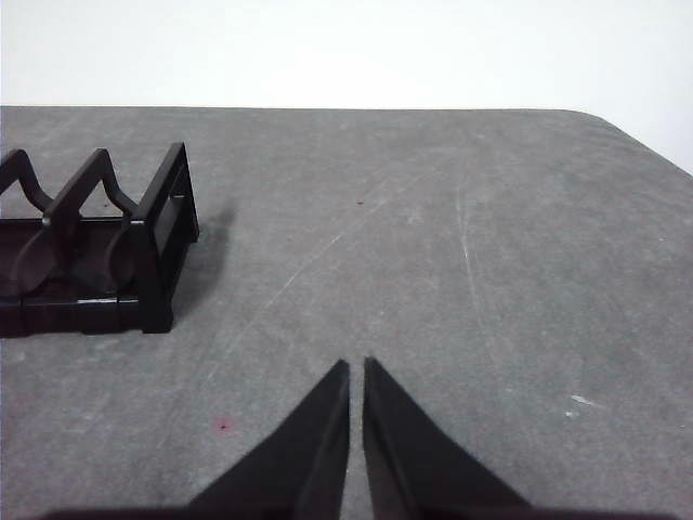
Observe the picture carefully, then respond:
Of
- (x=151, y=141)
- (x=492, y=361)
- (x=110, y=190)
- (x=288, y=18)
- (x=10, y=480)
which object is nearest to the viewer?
(x=10, y=480)

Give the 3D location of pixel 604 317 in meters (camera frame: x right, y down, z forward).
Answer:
(0.167, 0.040, 0.328)

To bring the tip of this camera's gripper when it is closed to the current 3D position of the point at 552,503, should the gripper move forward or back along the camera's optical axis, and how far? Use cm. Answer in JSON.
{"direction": "forward", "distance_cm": 9.5}

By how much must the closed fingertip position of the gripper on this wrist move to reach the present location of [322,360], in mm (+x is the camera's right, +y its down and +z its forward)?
(-20, 30, 163)

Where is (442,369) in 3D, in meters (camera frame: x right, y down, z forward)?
(0.050, 0.064, 0.282)

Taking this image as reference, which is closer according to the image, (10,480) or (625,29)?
(10,480)

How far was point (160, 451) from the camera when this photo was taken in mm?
232

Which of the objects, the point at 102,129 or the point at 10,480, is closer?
the point at 10,480

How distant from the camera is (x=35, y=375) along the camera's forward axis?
26.7 centimetres

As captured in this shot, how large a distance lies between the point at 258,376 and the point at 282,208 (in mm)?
200

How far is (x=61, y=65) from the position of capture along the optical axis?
0.63 m

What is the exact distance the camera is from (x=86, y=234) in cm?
36.8

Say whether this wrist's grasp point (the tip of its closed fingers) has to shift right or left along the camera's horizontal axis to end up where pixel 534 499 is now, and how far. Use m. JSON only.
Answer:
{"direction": "right", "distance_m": 0.079}

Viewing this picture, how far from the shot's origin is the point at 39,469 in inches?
8.70

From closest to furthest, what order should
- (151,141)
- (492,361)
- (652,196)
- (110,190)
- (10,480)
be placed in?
(10,480)
(492,361)
(110,190)
(652,196)
(151,141)

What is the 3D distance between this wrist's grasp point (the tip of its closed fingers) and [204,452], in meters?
0.15

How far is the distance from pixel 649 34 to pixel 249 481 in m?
0.81

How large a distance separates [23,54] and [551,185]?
663mm

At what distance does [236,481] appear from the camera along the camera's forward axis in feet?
0.24

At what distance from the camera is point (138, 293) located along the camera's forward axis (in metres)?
0.30

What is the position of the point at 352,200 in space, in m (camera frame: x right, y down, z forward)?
(-0.003, -0.054, 0.457)

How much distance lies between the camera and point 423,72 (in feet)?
2.23

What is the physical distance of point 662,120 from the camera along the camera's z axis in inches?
29.35

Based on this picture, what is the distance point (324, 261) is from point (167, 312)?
0.12 m

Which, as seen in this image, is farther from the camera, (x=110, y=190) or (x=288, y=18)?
(x=288, y=18)

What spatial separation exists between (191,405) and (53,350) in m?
0.10

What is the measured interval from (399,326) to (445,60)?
49.1 centimetres
